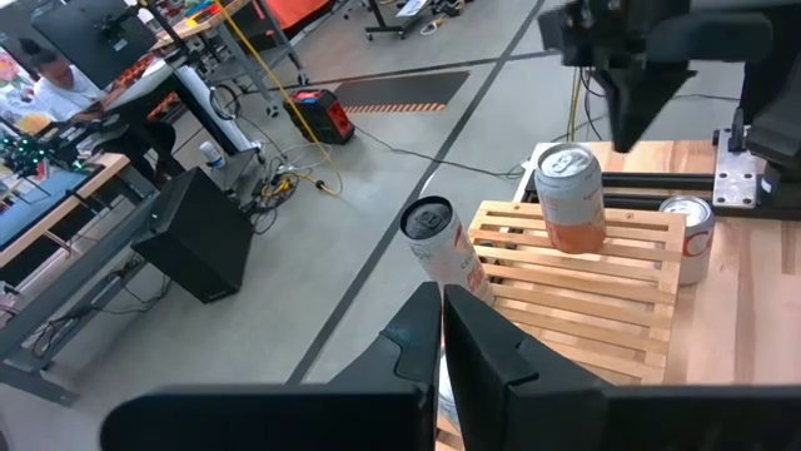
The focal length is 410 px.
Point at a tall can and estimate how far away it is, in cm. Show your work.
Pixel: (432, 229)
Edge pixels: (424, 268), (470, 242)
Size in pixels = sqrt((470 - 424)^2 + (268 - 242)^2) = 53 px
True size: about 5.2 cm
Distance from the camera = focal length * true size / size in pixels = 410 * 5.2 / 53 = 40.2 cm
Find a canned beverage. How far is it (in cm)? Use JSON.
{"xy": [568, 168], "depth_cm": 40.9}
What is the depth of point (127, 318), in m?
2.66
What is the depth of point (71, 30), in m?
2.34
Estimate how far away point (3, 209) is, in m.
2.25
